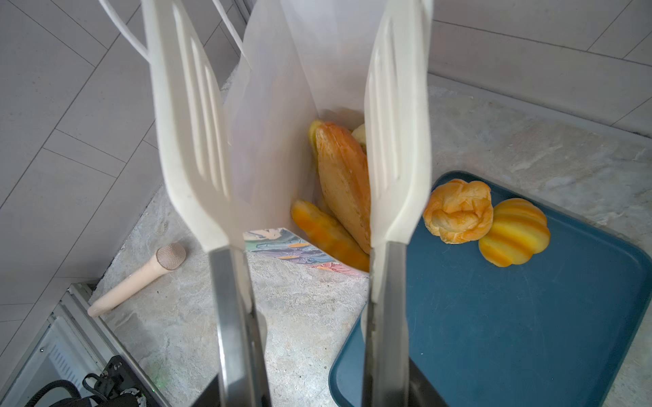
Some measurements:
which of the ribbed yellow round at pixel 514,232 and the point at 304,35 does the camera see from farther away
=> the ribbed yellow round at pixel 514,232
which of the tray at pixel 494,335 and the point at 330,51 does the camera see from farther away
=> the tray at pixel 494,335
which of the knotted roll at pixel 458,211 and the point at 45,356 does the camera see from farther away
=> the point at 45,356
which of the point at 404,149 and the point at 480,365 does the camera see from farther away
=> the point at 480,365
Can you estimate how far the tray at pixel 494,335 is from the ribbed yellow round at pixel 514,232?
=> 0.131 m
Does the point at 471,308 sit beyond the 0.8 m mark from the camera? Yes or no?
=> no
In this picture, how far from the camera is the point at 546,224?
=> 0.292 m
